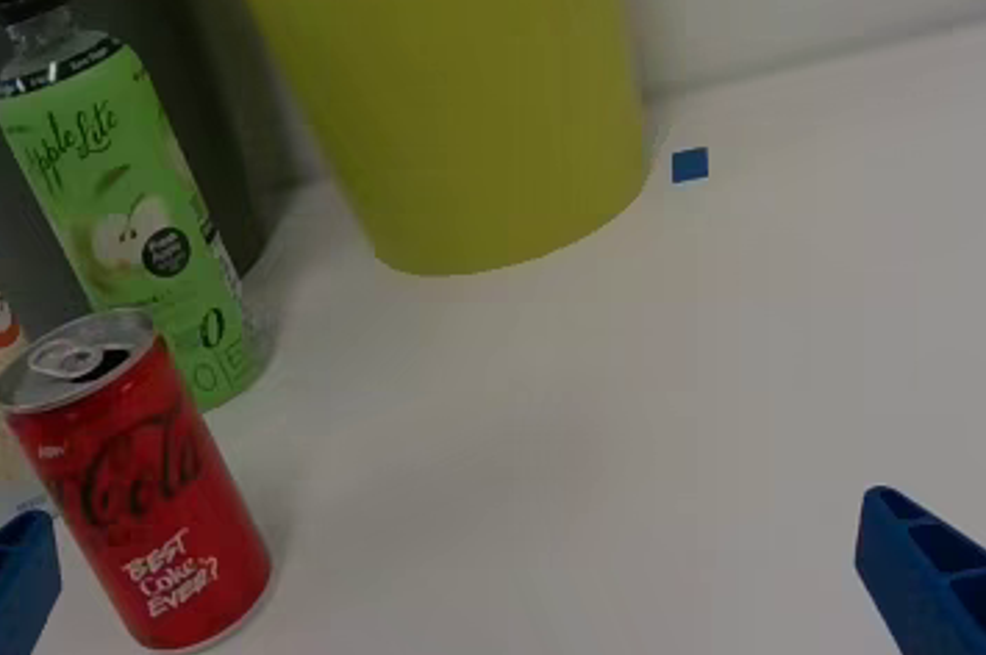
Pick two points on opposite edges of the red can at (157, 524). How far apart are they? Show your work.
Real size ≈ 11.1 cm
Endpoints: (59, 330), (215, 637)
Size in the image = √((215 − 59)² + (637 − 330)²) = 344 px
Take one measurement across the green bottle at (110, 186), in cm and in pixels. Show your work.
Real size ≈ 5.9 cm
Endpoints: (49, 218), (178, 153)
Size in the image = √((178 − 49)² + (218 − 153)²) = 144 px
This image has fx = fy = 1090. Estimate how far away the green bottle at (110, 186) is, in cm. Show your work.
Distance from the camera = focal length × real size ÷ size in the image = 1090 × 5.9 ÷ 144 = 44.7 cm
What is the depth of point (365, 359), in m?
0.49
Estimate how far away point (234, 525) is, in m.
0.35
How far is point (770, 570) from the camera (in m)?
0.31
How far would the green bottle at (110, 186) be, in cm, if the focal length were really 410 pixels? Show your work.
Distance from the camera = focal length × real size ÷ size in the image = 410 × 5.9 ÷ 144 = 16.8 cm
